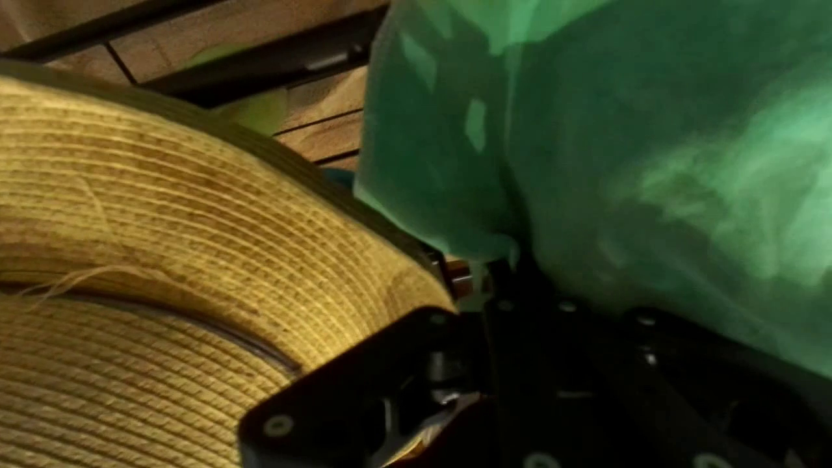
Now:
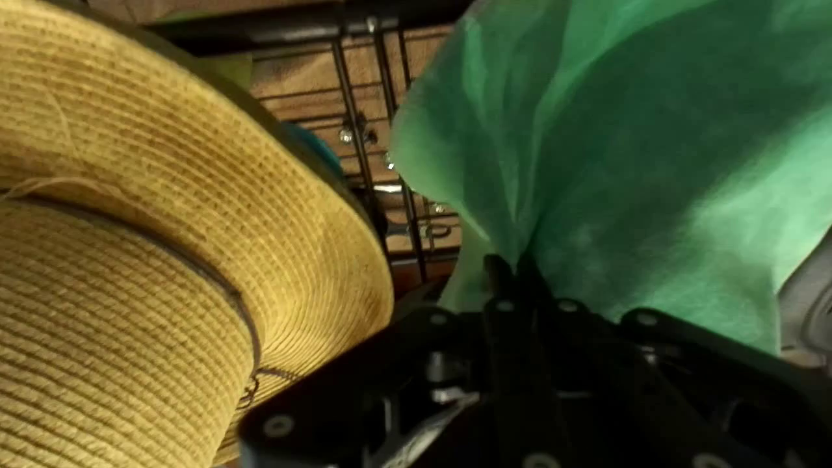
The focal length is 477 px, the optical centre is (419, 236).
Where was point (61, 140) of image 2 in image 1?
[98, 226]
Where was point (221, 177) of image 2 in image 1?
[269, 242]
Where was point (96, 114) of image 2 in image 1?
[130, 193]
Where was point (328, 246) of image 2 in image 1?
[389, 297]
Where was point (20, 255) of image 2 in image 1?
[63, 362]
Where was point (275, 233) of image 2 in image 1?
[332, 294]
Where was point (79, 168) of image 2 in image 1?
[120, 253]
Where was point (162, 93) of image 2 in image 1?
[197, 159]
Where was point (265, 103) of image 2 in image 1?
[305, 130]
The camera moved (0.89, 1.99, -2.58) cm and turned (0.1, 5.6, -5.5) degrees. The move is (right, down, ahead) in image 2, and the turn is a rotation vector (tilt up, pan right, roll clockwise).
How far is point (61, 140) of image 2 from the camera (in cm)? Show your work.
Same point in image 1: (98, 226)
Lens distortion: small
Corrected for the turn = (98, 226) rotated by (-0.1, -5.6, 5.5) degrees = (28, 191)
Parallax in y = 191 - 140 = 51 px
Pixels from centre = 191 - 236 = -45 px
Depth = (focal length · move down - pixels from centre · move ahead) / parallax = (477 · 1.99 - (-45) · (-2.58)) / 51 = (949.23 - 116.1) / 51 = 833.13 / 51 = 16.3 cm
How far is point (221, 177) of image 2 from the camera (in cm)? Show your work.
Same point in image 1: (269, 242)
Lens distortion: small
Corrected for the turn = (269, 242) rotated by (-0.1, -5.6, 5.5) degrees = (216, 226)
Parallax in y = 226 - 177 = 49 px
Pixels from centre = 226 - 236 = -10 px
Depth = (focal length · move down - pixels from centre · move ahead) / parallax = (477 · 1.99 - (-10) · (-2.58)) / 49 = (949.23 - 25.8) / 49 = 923.43 / 49 = 18.8 cm
